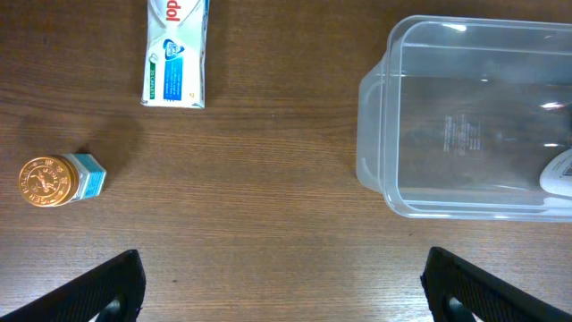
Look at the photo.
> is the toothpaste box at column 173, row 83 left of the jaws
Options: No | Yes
Yes
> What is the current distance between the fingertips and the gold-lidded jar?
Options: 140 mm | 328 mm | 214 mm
214 mm
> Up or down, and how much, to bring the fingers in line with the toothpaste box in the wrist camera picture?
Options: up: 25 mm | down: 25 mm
up: 25 mm
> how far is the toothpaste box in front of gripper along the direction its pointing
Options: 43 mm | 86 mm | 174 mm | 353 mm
174 mm
